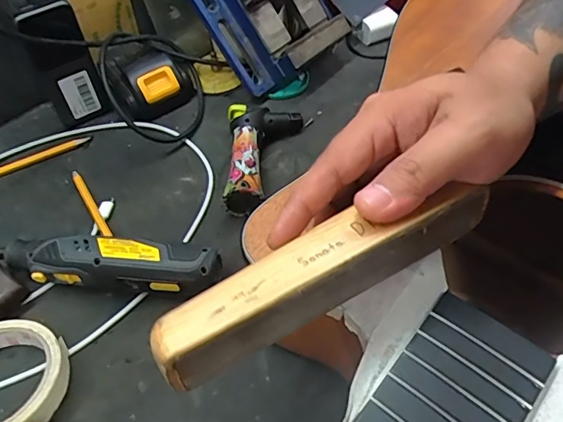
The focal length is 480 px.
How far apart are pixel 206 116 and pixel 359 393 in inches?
14.47

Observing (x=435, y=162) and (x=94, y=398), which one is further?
(x=94, y=398)

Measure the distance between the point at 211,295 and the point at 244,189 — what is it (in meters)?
0.217

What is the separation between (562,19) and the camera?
0.268 meters

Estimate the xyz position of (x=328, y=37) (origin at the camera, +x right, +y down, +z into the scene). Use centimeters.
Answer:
(5.2, -19.0, 52.3)

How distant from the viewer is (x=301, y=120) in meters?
0.493

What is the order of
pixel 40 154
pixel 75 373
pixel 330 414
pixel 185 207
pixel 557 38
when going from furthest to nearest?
1. pixel 40 154
2. pixel 185 207
3. pixel 75 373
4. pixel 330 414
5. pixel 557 38

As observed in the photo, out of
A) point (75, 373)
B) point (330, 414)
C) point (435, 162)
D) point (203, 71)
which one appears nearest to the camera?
point (435, 162)

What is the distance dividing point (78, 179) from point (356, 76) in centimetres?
31.9

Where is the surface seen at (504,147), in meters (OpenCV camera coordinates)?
(0.101, -0.029, 0.217)

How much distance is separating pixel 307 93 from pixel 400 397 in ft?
1.254

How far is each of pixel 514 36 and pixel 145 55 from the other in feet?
1.244

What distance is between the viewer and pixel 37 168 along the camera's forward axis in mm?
486

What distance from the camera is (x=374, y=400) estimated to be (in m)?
0.218

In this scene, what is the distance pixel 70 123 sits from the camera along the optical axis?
516 millimetres

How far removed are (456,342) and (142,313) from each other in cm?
24.2

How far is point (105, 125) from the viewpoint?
0.520m

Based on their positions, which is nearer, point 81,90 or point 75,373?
point 75,373

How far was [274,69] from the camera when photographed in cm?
51.1

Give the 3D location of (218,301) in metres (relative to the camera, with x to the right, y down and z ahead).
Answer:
(-0.025, 0.037, 0.191)

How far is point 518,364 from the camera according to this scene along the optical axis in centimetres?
22.4

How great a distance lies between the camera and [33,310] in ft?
1.271

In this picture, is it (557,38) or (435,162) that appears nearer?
(435,162)
